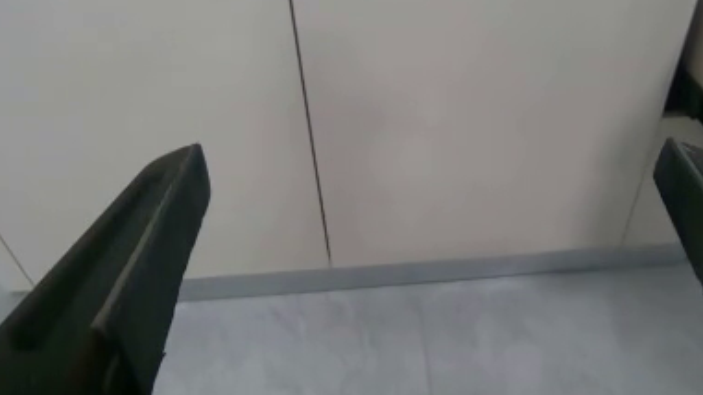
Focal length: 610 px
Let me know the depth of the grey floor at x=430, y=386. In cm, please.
I'd estimate 85.6 centimetres.
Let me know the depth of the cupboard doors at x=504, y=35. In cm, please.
I'd estimate 62.5 centimetres.
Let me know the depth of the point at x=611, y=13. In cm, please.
I'd estimate 60.8 centimetres.
